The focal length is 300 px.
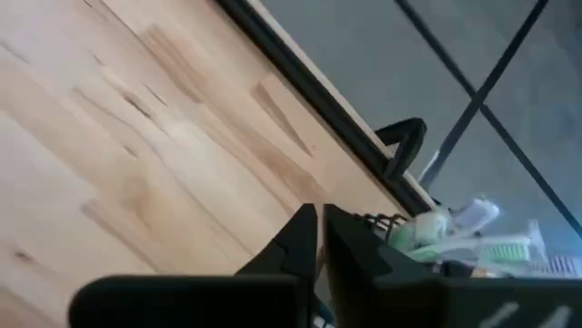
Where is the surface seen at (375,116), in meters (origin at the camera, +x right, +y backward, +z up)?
(0.414, -1.462, 0.242)

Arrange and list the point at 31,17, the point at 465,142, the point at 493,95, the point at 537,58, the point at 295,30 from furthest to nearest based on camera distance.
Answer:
1. the point at 537,58
2. the point at 493,95
3. the point at 465,142
4. the point at 295,30
5. the point at 31,17

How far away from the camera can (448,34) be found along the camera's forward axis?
1.750 metres

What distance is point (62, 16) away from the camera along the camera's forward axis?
27.7 centimetres

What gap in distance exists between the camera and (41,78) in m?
0.264

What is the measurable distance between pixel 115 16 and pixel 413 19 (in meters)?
1.747

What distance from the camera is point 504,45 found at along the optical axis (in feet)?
6.366

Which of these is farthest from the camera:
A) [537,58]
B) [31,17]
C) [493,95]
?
[537,58]

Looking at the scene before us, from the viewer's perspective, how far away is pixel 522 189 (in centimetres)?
181.6

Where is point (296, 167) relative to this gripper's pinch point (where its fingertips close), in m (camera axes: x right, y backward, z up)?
(-0.005, -0.237, 0.016)

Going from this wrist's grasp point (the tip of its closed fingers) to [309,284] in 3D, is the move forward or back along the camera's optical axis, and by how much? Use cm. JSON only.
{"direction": "back", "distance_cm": 5.1}

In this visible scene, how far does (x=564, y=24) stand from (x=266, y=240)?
3077 mm

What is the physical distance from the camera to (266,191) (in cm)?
32.8

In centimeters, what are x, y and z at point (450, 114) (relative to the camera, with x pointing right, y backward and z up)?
(90.1, -166.5, 28.8)

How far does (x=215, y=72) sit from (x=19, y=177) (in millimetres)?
200

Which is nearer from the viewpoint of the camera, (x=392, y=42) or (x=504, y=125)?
(x=392, y=42)

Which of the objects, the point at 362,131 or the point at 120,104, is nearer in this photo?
the point at 120,104

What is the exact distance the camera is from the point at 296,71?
13.75 inches

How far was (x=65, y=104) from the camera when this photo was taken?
269mm

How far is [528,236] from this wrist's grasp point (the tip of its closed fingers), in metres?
0.168

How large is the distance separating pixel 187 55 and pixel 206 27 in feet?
0.133

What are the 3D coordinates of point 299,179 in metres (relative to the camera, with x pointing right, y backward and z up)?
(0.010, -0.345, -0.016)

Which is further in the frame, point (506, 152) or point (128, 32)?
point (506, 152)

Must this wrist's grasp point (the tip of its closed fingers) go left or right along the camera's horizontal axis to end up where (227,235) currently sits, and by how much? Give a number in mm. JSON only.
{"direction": "left", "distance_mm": 76}

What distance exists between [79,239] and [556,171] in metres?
2.611

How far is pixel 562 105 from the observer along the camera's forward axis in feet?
6.881

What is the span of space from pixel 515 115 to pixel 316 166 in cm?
210.3
